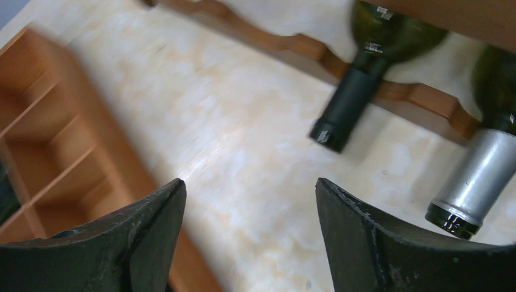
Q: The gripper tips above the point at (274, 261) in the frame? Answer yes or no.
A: Yes.
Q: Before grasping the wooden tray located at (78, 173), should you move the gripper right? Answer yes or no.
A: no
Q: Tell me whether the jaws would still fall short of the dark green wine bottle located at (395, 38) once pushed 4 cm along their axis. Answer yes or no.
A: yes
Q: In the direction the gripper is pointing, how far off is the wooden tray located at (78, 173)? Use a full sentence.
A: The along-axis distance from the fingertips to the wooden tray located at (78, 173) works out to 5.6 cm.
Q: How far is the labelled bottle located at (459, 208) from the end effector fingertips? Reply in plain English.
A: Distance from the fingertips to the labelled bottle located at (459, 208): 13.0 cm.
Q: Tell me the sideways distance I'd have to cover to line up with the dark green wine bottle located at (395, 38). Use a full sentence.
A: The side-to-side move that centers the gripper on the dark green wine bottle located at (395, 38) is 9.8 cm to the right.
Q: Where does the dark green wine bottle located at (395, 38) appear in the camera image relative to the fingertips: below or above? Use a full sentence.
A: In the camera image, the dark green wine bottle located at (395, 38) is above the fingertips.
